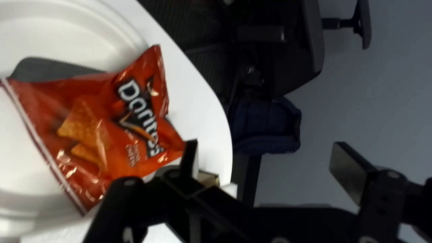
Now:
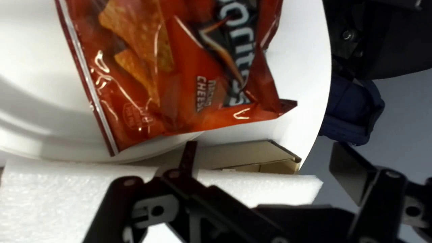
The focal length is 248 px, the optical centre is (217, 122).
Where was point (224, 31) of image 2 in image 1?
[133, 117]
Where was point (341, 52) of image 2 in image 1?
[254, 81]
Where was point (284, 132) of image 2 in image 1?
[206, 161]
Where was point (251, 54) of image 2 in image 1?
[154, 122]
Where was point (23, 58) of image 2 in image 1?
[10, 171]
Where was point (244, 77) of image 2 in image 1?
[154, 137]
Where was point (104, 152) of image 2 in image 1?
[77, 215]
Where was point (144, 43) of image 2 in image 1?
[90, 138]
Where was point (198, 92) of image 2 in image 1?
[129, 155]
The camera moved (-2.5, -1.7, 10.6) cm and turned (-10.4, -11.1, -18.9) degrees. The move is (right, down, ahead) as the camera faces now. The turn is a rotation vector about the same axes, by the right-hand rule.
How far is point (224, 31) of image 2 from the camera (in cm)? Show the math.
In image 1: (133, 117)
Lens distortion: small
Without the rotation = (133, 117) rotated by (10.4, 11.1, 18.9) degrees = (195, 54)
Parallax in x = 195 - 224 = -29 px
Pixels from centre = 195 - 217 = -22 px
Depth = (focal length · move right - pixels from centre · move ahead) / parallax = (248 · (-2.5) - (-22) · 10.6) / (-29) = (-620 - (-233.2)) / (-29) = -386.8 / (-29) = 13.3 cm
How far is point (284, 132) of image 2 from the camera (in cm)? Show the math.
In image 1: (206, 161)
Lens distortion: small
Without the rotation = (206, 161) rotated by (10.4, 11.1, 18.9) degrees = (249, 119)
Parallax in x = 249 - 284 = -35 px
Pixels from centre = 249 - 217 = 32 px
Depth = (focal length · move right - pixels from centre · move ahead) / parallax = (248 · (-2.5) - 32 · 10.6) / (-35) = (-620 - 339.2) / (-35) = -959.2 / (-35) = 27.4 cm
